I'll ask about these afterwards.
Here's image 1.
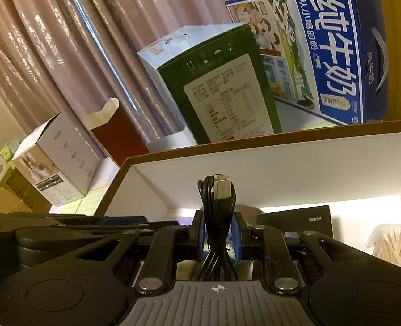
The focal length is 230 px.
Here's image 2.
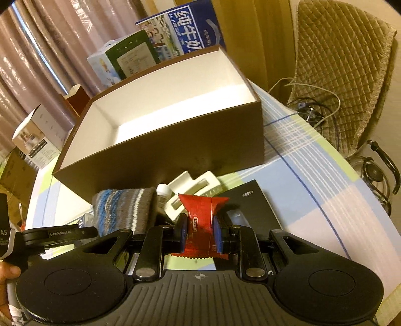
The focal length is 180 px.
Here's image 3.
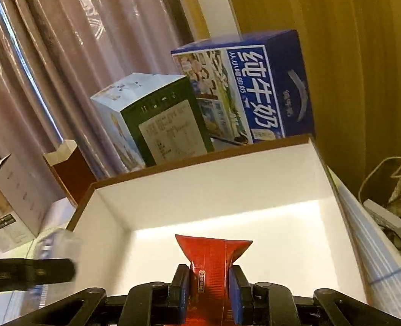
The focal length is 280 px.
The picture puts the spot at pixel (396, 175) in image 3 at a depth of 74.6 cm.
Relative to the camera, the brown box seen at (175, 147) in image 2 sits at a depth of 23.4 cm.
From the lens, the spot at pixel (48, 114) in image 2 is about 51.5 cm away.
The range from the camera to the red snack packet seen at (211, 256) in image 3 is 12.8 cm.
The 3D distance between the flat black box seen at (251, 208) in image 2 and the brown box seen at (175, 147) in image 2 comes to 11.7 cm.
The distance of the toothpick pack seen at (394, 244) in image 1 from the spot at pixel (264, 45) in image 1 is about 37.3 cm.
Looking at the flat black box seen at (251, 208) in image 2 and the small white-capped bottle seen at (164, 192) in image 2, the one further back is the small white-capped bottle.
